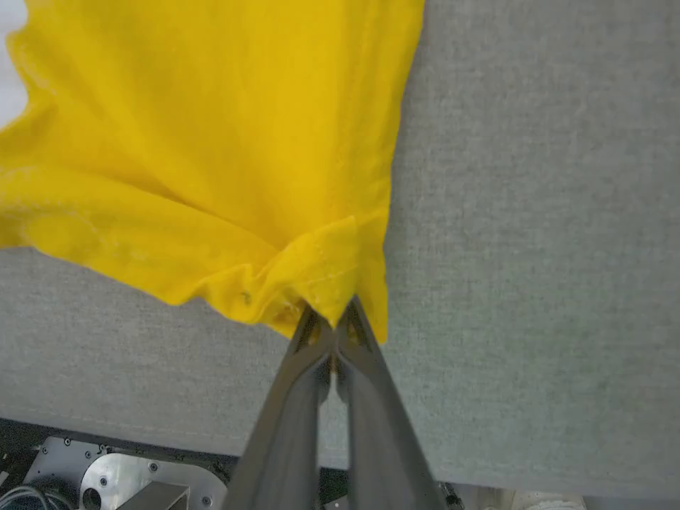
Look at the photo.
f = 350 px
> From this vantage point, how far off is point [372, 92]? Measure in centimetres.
10.1 cm.
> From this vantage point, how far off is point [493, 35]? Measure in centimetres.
10.0 cm.
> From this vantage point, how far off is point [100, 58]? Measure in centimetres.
10.6 cm.
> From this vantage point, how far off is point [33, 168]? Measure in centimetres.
11.4 cm.
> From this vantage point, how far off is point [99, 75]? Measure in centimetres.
10.7 cm.
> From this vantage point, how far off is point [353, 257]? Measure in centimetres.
9.4 cm.
